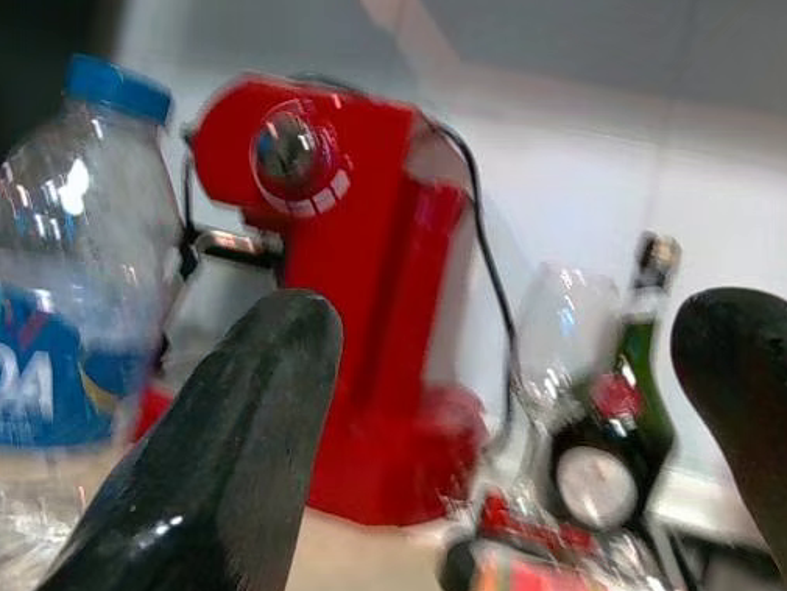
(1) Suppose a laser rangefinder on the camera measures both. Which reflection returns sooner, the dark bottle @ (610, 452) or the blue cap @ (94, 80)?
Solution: The blue cap
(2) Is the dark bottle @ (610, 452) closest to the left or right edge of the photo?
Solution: Right
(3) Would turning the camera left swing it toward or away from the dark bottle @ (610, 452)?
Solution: Away from
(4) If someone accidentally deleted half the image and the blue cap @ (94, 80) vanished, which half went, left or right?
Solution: Left
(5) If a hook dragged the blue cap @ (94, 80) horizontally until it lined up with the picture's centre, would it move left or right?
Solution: Right
